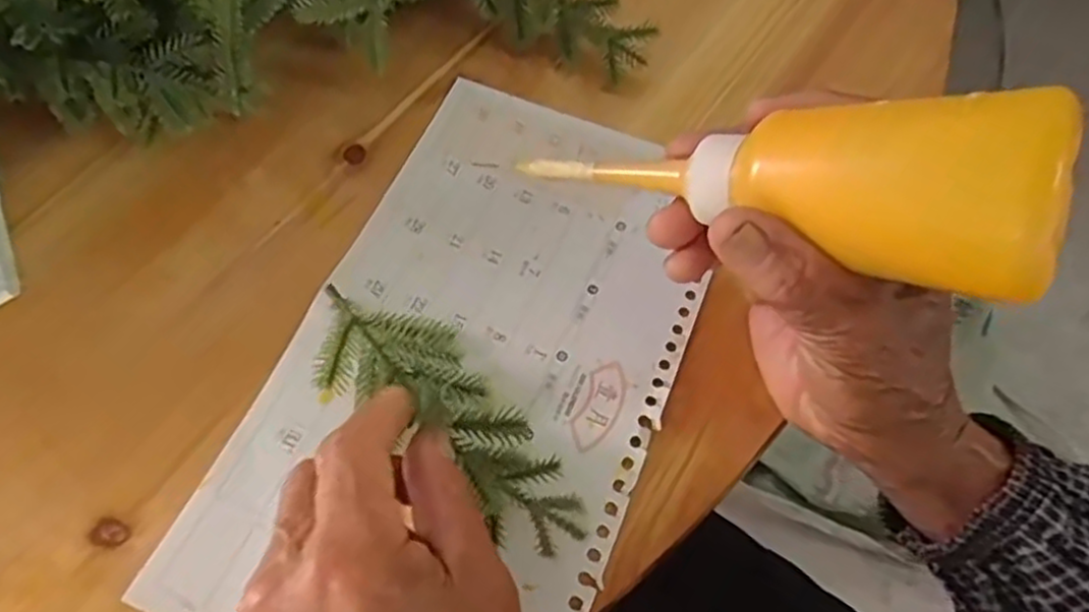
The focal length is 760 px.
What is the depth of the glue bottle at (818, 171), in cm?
23.8
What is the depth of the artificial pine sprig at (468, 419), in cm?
27.1
